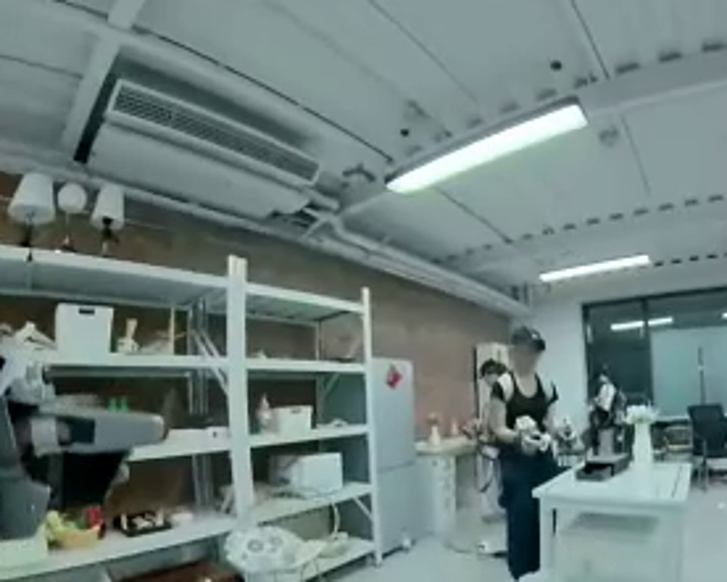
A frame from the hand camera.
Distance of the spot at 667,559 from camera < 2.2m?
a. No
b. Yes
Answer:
b.
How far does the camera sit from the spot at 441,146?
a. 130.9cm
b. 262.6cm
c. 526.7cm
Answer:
b.
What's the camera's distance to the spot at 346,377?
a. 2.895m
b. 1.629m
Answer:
a.
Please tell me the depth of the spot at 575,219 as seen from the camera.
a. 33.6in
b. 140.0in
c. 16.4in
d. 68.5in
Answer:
b.
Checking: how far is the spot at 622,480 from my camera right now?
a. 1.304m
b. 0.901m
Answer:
a.
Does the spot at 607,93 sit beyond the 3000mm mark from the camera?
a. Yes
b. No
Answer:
b.
